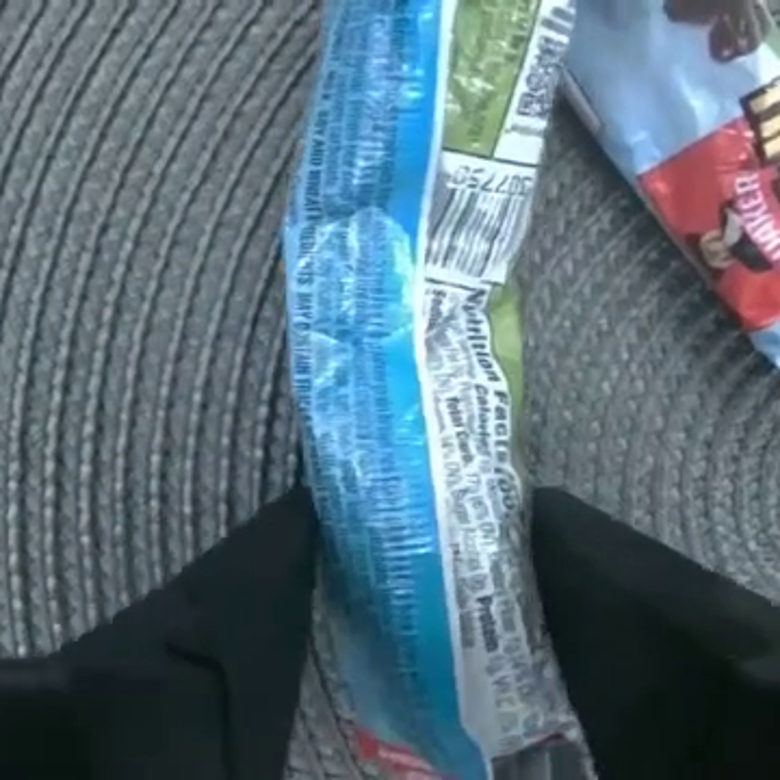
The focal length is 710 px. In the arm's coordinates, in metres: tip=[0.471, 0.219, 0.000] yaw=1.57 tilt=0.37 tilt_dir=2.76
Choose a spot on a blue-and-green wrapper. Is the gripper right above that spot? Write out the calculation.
Blue-and-green wrapper: at (412, 326)
Going straight down, the gripper lands at: (426, 511)
Offset right in the picture ≈ -0.007 m
Offset up in the picture ≈ 0.027 m
Picture right, in the arm's axes = (cos(yaw), sin(yaw)) = (cos(1.57), sin(1.57)) = (0.001, 1.000)
Picture up, in the arm's axes = (-sin(yaw), cos(yaw)) = (-1.000, 0.001)
Move = offset right × picture right + offset up × picture up = -0.007 × (0.001, 1.000) + 0.027 × (-1.000, 0.001) = (-0.027, -0.007) m
Goal = tip + move = (0.471, 0.219) + (-0.027, -0.007) = (0.444, 0.212) m
Length of the move = √((-0.027)² + (-0.007)²) = 0.028 m
Lined up (within 0.02 m)? 0.028 ≥ 0.02, so no
